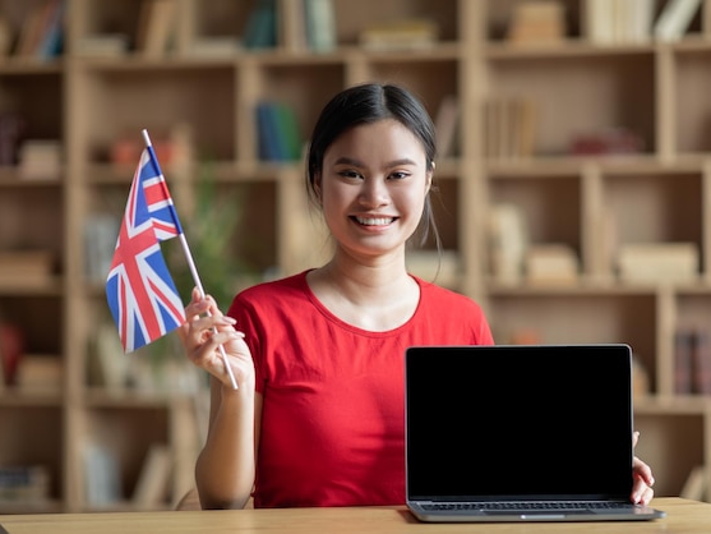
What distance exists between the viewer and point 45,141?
5158 mm

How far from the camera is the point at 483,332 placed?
214 cm

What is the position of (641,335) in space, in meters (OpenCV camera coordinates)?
(1.11, 0.27, 4.71)

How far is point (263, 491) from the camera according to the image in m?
1.97

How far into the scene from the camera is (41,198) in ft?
16.9

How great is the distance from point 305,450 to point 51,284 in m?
3.20

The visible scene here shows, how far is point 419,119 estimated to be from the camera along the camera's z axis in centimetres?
201

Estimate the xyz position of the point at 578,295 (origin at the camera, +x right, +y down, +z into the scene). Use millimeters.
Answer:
(879, 113, 4760)

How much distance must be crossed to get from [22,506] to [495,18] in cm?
274

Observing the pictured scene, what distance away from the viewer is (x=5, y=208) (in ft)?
17.0

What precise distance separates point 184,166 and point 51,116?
0.73 metres

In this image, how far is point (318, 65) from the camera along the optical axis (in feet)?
16.1

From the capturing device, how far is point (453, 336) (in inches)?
81.8

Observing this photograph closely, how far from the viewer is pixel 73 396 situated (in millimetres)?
4856

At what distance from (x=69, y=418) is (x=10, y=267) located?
664 millimetres

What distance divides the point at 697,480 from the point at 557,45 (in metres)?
1.71

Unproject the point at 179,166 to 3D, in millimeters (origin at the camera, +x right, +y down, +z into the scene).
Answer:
(-701, -399, 4825)

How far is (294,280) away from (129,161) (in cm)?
294
